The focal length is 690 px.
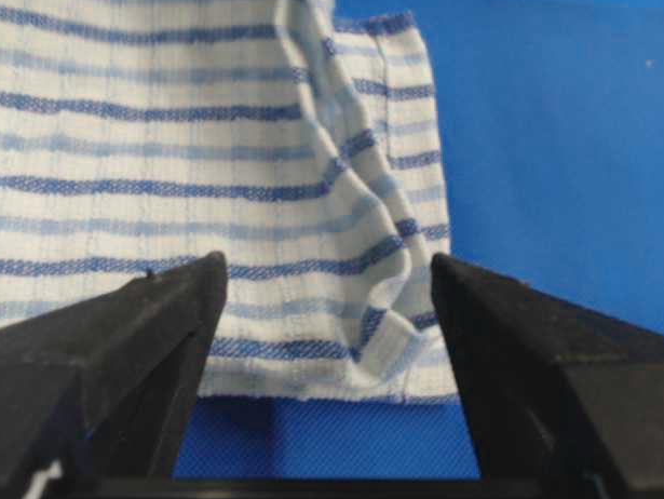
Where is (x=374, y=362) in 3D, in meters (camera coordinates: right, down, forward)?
(0.012, 0.032, 0.196)

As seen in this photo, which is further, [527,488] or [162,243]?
[162,243]

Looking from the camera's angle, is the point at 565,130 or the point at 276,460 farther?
the point at 565,130

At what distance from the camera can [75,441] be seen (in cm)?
9.1

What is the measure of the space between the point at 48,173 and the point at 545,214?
0.16 metres

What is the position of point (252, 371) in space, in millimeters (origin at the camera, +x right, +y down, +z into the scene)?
(-22, 33, 189)

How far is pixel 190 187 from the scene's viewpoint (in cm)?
21.5

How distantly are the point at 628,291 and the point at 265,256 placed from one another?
123 millimetres

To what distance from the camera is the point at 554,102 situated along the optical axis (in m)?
0.26

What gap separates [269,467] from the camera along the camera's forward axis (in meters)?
0.20

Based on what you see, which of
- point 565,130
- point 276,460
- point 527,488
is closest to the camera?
point 527,488

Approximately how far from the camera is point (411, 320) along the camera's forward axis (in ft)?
0.66

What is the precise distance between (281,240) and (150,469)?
0.10m

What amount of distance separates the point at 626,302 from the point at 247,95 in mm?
144

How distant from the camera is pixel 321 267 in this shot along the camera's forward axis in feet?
0.68

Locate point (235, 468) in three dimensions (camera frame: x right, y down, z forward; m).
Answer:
(-0.027, 0.062, 0.194)

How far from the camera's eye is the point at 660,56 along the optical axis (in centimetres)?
27.4

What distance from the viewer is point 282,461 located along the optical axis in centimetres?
19.6

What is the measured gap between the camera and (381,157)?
222mm

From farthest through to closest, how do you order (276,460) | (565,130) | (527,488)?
1. (565,130)
2. (276,460)
3. (527,488)

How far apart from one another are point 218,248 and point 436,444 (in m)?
0.09

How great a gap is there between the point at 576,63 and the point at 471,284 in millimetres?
169

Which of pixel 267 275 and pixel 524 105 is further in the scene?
pixel 524 105
